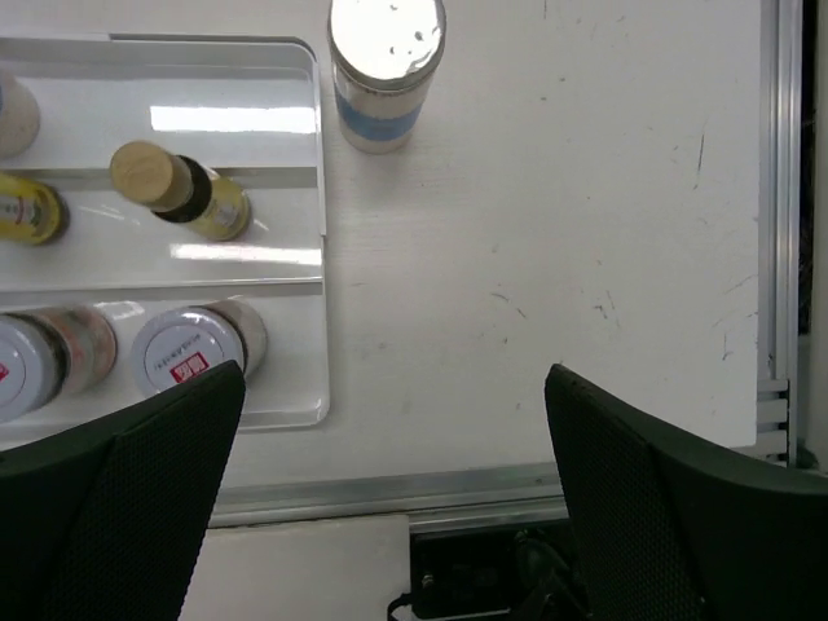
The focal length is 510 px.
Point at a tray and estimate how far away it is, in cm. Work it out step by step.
Pixel: (225, 102)
Opposite edges: (59, 240), (324, 234)
Size in pixels = sqrt((324 - 59)^2 + (240 - 234)^2) = 265 px
Physical size ≈ 19.0 cm
Depth = focal length * physical size / size in pixels = 510 * 19.0 / 265 = 36.6 cm
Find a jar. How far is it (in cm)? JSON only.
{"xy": [386, 42], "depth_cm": 24.2}
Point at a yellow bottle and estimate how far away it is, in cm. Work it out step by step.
Pixel: (32, 210)
Opposite edges: (34, 181), (34, 243)
Size in pixels = 243 - 181 = 62 px
Physical size ≈ 4.1 cm
Depth = focal length * physical size / size in pixels = 510 * 4.1 / 62 = 33.7 cm
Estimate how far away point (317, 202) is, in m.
0.38
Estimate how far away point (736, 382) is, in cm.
43.6
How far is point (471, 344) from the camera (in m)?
0.41
